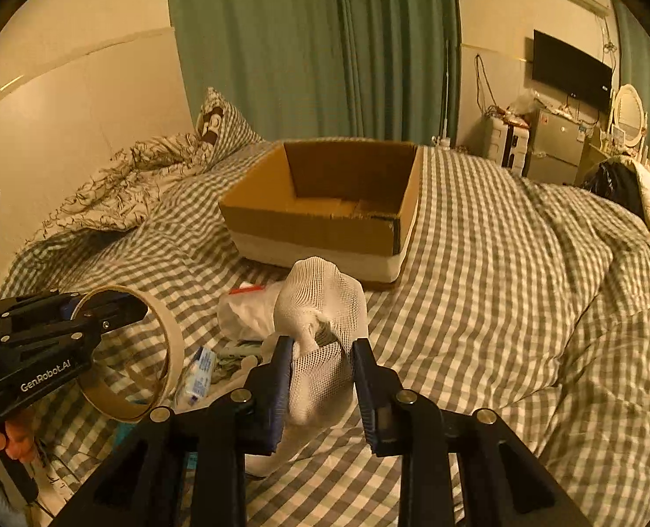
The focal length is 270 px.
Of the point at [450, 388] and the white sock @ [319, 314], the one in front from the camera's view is the white sock @ [319, 314].
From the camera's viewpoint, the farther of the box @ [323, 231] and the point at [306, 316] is the box @ [323, 231].
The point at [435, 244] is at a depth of 34.9 cm.
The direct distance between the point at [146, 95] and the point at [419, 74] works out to 191.7 cm.
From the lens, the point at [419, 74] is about 162.9 cm away.
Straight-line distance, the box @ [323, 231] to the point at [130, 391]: 25.1 cm.
